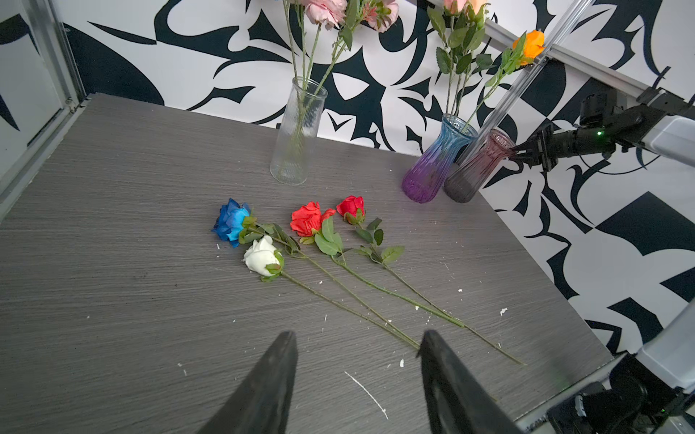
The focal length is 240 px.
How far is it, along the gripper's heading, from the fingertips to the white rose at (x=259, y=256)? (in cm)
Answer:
24.1
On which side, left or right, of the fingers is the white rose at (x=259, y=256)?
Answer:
left
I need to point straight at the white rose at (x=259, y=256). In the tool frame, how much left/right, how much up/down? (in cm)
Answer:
left: 14.5 / down: 14.2
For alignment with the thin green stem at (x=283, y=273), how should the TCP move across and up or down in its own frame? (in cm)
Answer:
left: 11.9 / down: 18.8
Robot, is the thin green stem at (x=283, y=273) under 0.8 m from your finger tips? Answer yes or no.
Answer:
yes
